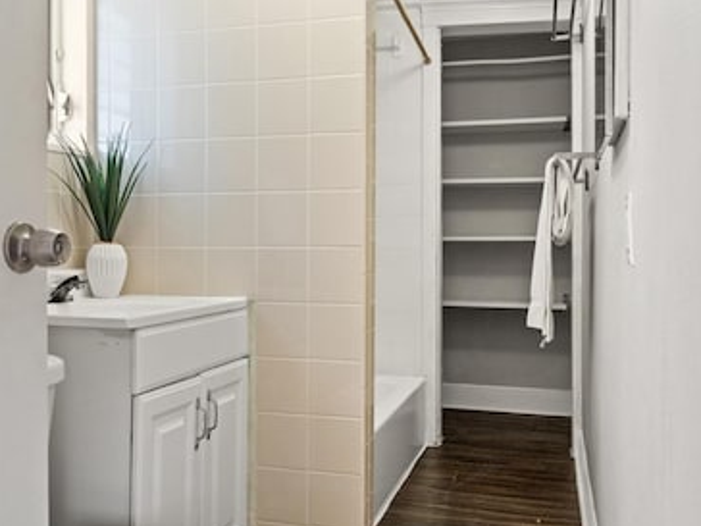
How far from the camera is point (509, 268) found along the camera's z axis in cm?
481

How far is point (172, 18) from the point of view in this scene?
7.74 ft

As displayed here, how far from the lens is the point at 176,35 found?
2.36 meters

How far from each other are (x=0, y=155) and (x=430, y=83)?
3302 millimetres

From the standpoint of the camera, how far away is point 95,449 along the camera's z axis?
5.79 feet

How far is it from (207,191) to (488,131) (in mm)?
2798

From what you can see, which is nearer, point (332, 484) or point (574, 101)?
point (332, 484)

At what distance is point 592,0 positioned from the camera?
2492mm

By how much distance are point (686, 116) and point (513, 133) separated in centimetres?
400

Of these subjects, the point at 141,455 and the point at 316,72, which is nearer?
the point at 141,455

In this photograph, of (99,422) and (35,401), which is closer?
(35,401)

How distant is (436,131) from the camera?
4051mm

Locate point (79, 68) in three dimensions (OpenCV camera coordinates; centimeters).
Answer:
(-81, -58, 243)

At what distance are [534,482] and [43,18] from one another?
111 inches

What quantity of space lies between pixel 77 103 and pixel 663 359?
1.95 m

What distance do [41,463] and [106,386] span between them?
2.39 ft

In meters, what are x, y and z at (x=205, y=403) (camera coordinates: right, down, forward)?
(-0.37, 0.36, 2.03)

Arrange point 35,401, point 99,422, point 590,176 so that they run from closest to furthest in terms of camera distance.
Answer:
point 35,401
point 99,422
point 590,176

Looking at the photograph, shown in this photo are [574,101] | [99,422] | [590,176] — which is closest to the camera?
[99,422]

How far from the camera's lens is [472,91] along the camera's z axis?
15.9ft

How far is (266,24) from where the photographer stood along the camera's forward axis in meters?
2.27

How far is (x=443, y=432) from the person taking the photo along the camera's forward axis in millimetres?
4281

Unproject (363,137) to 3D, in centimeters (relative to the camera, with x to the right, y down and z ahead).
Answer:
(3, -34, 220)
